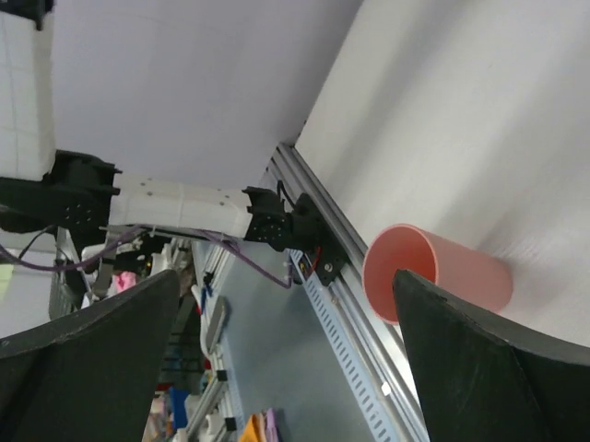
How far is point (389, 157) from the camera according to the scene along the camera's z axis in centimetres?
53.2

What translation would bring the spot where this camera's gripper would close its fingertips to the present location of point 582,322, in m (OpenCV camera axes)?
(0.241, 0.061, 0.145)

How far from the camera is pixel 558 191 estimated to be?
0.326 meters

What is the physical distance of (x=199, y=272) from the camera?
120.7 centimetres

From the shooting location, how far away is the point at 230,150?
2.766 feet

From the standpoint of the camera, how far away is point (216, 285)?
3.559 ft

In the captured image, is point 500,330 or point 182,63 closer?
point 500,330

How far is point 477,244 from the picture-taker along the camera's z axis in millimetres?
387

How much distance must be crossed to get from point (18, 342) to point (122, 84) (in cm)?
73.6

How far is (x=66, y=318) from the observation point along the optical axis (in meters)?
0.090

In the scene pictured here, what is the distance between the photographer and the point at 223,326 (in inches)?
39.15

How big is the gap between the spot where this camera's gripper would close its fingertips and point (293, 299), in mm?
558

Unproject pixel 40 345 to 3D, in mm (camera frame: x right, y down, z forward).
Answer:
(-51, 24, 72)

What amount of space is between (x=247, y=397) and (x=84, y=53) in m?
0.755

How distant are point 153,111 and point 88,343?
74.6 centimetres

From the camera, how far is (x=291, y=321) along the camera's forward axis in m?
0.682

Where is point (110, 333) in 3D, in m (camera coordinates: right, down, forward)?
(-0.047, 0.028, 0.091)

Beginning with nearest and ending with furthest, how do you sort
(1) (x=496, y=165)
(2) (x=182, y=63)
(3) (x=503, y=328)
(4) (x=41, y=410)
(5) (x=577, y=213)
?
(4) (x=41, y=410)
(3) (x=503, y=328)
(5) (x=577, y=213)
(1) (x=496, y=165)
(2) (x=182, y=63)

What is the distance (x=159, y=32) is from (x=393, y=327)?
643 millimetres

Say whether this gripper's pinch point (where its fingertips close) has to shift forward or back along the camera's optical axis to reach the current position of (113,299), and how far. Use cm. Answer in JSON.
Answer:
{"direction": "back", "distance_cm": 4.3}

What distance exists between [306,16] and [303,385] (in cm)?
69.6

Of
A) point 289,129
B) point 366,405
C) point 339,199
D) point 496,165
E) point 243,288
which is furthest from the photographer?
point 243,288

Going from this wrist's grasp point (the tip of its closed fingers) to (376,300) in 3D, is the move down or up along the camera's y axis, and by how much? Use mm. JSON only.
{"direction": "down", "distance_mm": 50}

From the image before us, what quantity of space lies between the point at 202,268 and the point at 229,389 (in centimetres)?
42.5

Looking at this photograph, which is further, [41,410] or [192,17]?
[192,17]

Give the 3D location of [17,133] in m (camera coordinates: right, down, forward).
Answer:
(-0.297, -0.098, 0.381)

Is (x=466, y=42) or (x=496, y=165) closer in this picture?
(x=496, y=165)
